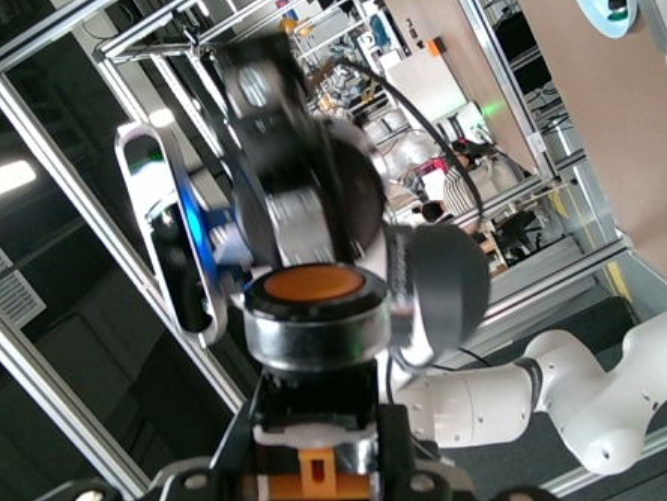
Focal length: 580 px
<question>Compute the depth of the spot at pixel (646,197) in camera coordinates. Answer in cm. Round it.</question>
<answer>about 120 cm</answer>
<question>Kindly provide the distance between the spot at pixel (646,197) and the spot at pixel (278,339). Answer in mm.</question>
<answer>about 1279 mm</answer>
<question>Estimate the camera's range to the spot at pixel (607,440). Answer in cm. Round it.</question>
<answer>about 81 cm</answer>
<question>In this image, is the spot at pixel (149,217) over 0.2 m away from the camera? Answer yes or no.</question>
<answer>yes</answer>
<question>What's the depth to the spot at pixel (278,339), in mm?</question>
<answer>about 131 mm</answer>
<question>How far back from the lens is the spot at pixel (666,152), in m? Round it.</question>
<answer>about 0.99 m</answer>
